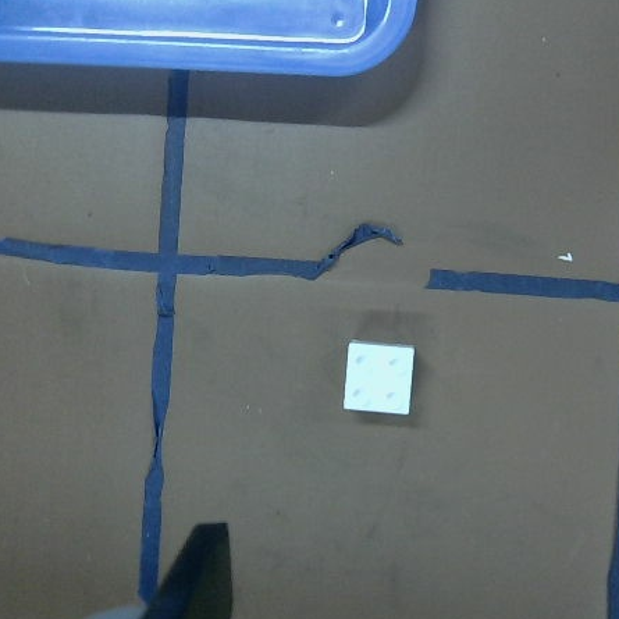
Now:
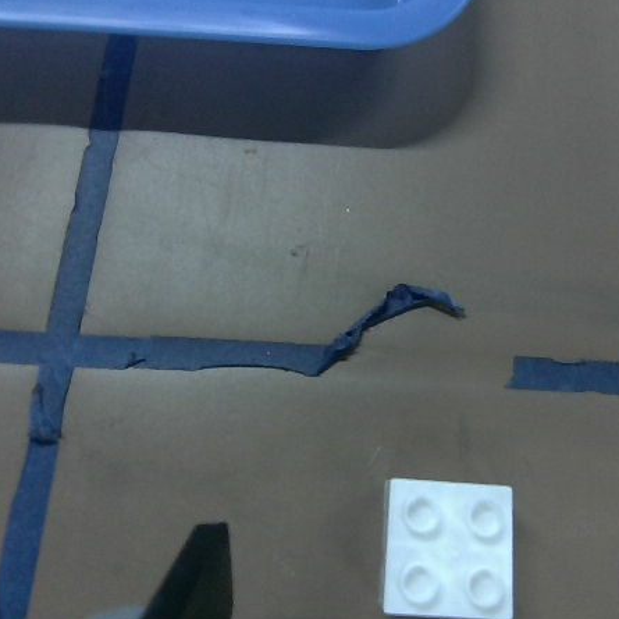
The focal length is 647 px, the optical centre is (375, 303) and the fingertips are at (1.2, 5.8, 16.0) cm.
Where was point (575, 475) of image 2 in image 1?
[459, 338]
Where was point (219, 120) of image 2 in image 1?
[247, 108]
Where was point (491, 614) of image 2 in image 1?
[397, 410]
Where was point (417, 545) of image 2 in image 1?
[361, 377]
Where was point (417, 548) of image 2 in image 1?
[361, 378]
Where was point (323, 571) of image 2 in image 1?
[317, 385]
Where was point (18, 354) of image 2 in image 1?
[145, 265]
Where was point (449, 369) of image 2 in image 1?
[391, 276]
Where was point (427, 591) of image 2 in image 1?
[364, 399]
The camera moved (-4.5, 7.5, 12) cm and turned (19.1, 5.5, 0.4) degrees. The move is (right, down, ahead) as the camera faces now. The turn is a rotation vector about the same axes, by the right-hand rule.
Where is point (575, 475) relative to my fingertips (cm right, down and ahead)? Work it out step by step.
Match in image 1: (459, 338)
Lens distortion: small
Without the rotation = (459, 338) rotated by (-19.1, -5.5, -0.4) degrees = (401, 565)
Shift in x = 401 - 575 = -174 px
Pixels from centre = 401 - 375 = 26 px
Depth = (focal length * move right - pixels from centre * move ahead) / shift = (647 * (-4.5) - 26 * 12) / (-174) = (-2911.5 - 312) / (-174) = -3223.5 / (-174) = 18.5 cm
Right of the camera = (x - centre x) * depth / focal length = (575 - 375) * 18.5 / 647 = 5.7 cm
Down from the camera = (y - centre y) * depth / focal length = (475 - 303) * 18.5 / 647 = 4.9 cm
Offset = (right, down, depth) - fingertips = (5.7, 4.9, 18.5) - (1.2, 5.8, 16.0) = (4.5, -0.9, 2.5) cm
Would the fingertips close on that exact spot? no
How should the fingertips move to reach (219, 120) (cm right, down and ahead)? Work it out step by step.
Match in image 1: (247, 108)
Lens distortion: small
Without the rotation = (247, 108) rotated by (-19.1, -5.5, -0.4) degrees = (187, 329)
Shift in y = 329 - 120 = 209 px
Pixels from centre = 329 - 303 = 26 px
Depth = (focal length * move down - pixels from centre * move ahead) / shift = (647 * 7.5 - 26 * 12) / 209 = (4852.5 - 312) / 209 = 4540.5 / 209 = 21.7 cm
Right of the camera = (x - centre x) * depth / focal length = (219 - 375) * 21.7 / 647 = -5.2 cm
Down from the camera = (y - centre y) * depth / focal length = (120 - 303) * 21.7 / 647 = -6.1 cm
Offset = (right, down, depth) - fingertips = (-5.2, -6.1, 21.7) - (1.2, 5.8, 16.0) = (-6.4, -11.9, 5.7) cm
Would the fingertips close on that exact spot? no
